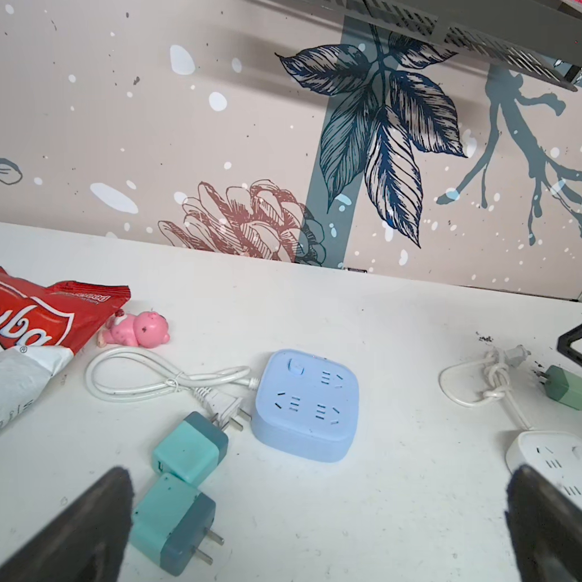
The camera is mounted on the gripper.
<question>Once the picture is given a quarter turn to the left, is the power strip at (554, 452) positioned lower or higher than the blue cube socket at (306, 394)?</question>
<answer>higher</answer>
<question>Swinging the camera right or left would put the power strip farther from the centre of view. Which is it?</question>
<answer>left</answer>
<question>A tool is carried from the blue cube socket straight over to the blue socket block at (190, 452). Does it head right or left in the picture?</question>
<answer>left</answer>
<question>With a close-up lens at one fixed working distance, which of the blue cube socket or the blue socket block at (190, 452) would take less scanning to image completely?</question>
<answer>the blue socket block</answer>
